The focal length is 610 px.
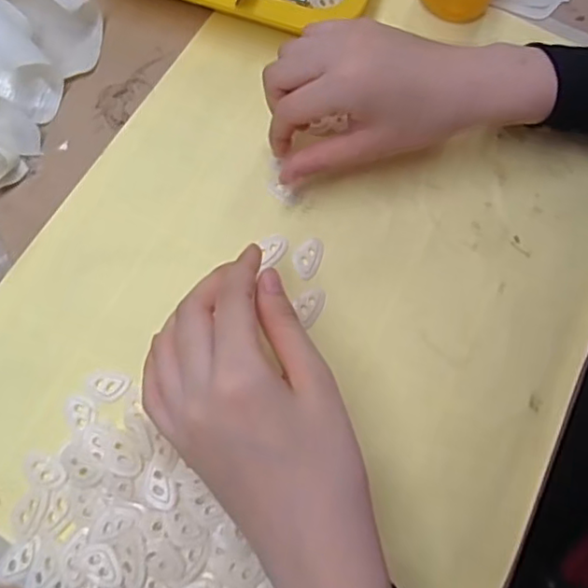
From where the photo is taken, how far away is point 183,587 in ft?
1.096

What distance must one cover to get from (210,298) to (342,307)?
10.3 cm

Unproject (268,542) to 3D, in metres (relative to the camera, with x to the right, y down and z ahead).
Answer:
(-0.011, 0.096, 0.272)

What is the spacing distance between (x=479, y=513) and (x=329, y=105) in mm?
228

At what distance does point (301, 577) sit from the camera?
26.6 centimetres

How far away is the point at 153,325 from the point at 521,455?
0.706 ft

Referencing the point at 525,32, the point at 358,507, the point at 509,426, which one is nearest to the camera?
the point at 358,507

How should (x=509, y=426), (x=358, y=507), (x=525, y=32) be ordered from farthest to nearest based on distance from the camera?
(x=525, y=32) > (x=509, y=426) > (x=358, y=507)

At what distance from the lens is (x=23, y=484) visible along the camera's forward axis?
0.345 metres

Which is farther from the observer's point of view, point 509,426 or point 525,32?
point 525,32

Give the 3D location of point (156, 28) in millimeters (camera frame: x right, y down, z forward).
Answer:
(-99, -190, 402)

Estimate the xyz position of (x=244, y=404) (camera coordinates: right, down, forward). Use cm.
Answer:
(-2.0, 4.1, 25.6)

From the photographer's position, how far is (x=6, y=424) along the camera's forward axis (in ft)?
1.147

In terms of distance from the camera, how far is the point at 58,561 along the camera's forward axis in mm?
335

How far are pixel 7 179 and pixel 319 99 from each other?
202 millimetres

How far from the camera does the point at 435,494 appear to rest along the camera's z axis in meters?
0.352

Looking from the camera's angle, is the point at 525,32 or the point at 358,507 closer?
the point at 358,507

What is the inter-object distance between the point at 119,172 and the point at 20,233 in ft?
0.228

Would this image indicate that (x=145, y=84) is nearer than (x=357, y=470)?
No

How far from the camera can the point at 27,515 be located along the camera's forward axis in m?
0.342

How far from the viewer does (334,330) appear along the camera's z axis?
36.7 cm

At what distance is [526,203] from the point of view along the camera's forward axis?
0.384 metres

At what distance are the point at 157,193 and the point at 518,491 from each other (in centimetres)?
26.3
